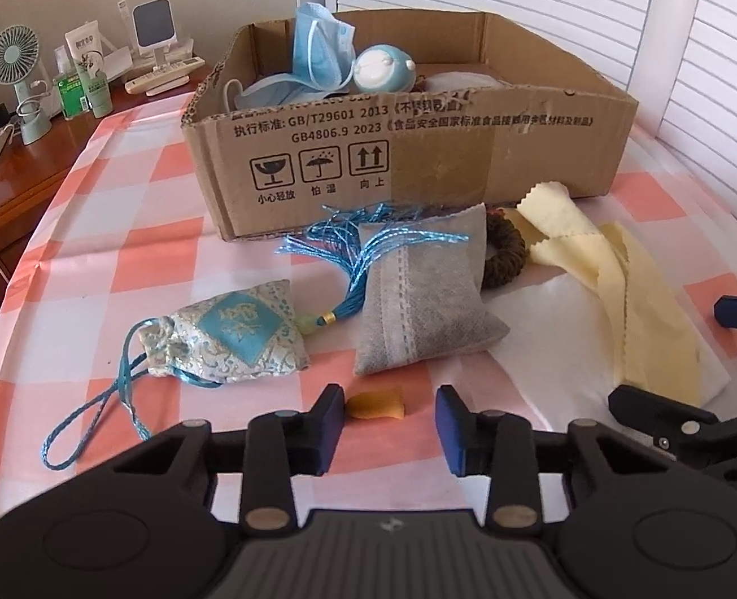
What's the camera depth reading for the spot at (541, 396), in cm?
Answer:
16.2cm.
Looking at this photo, what's the depth of the spot at (495, 43), in cm?
Answer:
The depth is 35.2cm.
Looking at this photo, what's the depth of the spot at (239, 42), in cm?
Answer:
That's 29.1cm.
